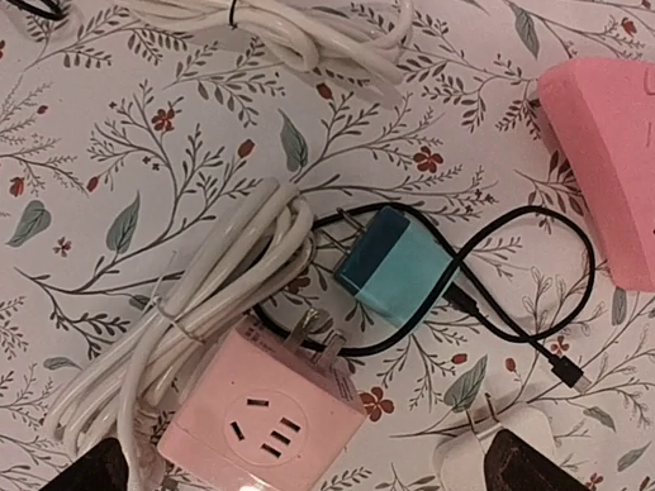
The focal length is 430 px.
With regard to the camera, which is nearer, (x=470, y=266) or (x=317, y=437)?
(x=317, y=437)

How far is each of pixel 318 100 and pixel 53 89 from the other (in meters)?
0.155

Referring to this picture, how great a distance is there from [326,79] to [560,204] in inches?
5.77

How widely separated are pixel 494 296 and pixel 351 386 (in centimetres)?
8.9

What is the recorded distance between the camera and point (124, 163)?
0.206 m

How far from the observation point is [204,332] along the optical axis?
18.1 centimetres

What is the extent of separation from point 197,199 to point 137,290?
0.182 feet

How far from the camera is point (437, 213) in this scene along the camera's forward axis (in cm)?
21.5

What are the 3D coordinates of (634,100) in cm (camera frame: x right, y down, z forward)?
(16.4, -7.6, 18.2)

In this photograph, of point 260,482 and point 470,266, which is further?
point 470,266

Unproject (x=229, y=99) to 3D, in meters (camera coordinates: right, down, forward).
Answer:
(-0.050, -0.076, 0.211)

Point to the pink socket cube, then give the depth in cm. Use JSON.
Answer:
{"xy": [261, 428], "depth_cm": 14.5}

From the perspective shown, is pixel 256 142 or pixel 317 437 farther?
pixel 256 142

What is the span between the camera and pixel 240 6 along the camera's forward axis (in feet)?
0.573

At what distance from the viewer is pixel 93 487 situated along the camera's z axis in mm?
73

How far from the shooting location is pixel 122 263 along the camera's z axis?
0.203 metres

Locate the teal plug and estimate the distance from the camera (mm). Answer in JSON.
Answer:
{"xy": [394, 273], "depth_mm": 183}

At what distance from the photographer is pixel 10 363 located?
0.638 ft

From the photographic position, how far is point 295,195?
7.35 inches
